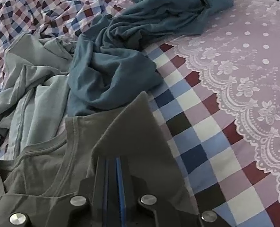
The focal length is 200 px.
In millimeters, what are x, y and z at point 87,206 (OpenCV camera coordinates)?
(-21, 40, 75)

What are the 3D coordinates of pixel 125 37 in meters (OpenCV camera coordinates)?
(-0.022, -0.127, 0.310)

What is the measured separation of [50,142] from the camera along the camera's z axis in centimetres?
26.9

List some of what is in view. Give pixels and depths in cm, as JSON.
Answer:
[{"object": "pale grey garment", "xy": [25, 94], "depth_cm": 42.5}]

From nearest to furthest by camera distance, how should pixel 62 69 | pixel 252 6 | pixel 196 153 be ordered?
pixel 196 153 → pixel 252 6 → pixel 62 69

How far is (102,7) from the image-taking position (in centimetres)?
47.9

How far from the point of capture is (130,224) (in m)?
0.069

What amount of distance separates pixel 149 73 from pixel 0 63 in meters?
0.587

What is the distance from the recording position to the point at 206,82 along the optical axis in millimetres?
231

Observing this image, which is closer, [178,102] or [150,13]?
[178,102]

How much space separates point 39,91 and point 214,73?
0.344 metres

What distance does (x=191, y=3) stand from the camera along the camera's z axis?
274 millimetres

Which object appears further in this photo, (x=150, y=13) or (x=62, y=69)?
(x=62, y=69)

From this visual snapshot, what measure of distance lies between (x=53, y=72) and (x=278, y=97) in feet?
1.439

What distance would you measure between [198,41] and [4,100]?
0.453 metres

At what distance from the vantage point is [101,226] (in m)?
0.067

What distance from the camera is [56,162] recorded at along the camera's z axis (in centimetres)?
24.7

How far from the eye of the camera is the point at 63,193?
21.3 cm
